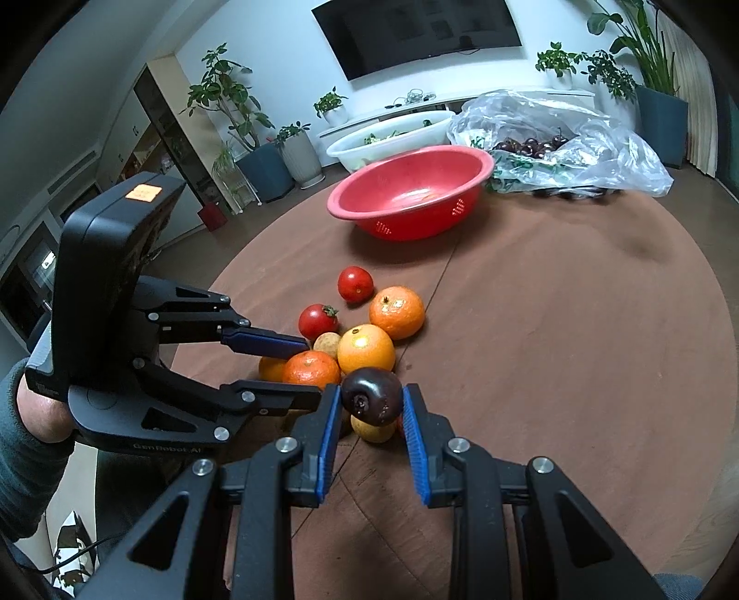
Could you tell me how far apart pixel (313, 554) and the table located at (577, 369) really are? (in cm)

They're about 19.8 centimetres apart.

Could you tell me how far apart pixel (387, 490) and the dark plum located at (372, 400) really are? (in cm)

They're about 7.2 centimetres apart.

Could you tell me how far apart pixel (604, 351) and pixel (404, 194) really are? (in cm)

They're about 29.3 centimetres apart.

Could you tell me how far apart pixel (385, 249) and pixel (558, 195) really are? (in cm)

They're about 20.4 centimetres apart.

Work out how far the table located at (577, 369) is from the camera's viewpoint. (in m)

I'd say 0.141 metres.

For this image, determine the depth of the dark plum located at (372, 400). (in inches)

It's 4.3 inches away.

